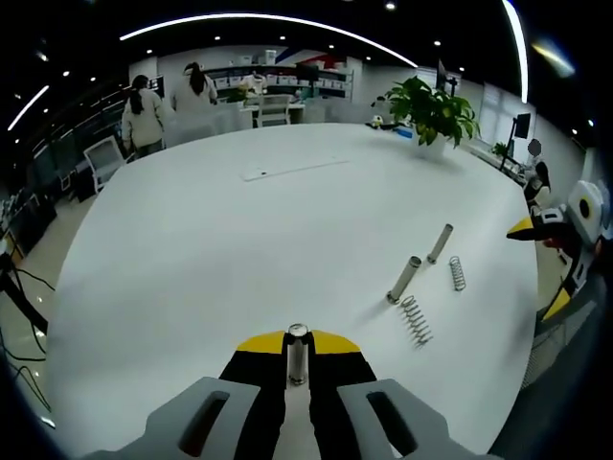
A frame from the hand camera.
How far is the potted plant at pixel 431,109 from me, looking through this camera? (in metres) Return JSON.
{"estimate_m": 0.501}
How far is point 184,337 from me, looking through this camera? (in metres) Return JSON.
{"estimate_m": 0.149}
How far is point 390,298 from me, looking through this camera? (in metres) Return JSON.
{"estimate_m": 0.191}
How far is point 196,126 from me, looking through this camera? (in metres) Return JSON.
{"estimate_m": 0.847}
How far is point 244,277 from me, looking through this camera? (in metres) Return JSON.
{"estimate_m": 0.210}
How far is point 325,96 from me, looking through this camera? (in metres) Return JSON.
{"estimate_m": 4.835}
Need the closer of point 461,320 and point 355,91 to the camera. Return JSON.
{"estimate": "point 461,320"}
